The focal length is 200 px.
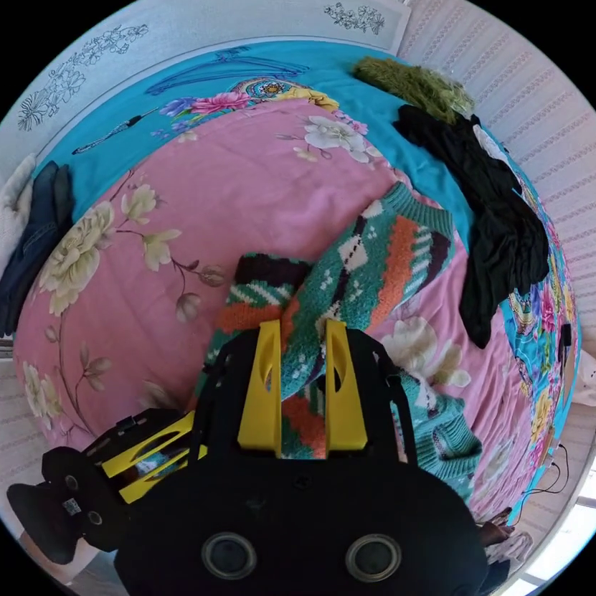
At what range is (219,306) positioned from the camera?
200 mm

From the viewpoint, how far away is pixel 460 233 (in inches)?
11.47

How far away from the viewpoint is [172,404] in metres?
0.170

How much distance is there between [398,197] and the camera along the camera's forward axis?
0.258 metres

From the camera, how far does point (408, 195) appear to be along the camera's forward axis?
26.7 cm

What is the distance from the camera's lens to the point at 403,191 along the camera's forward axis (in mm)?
266
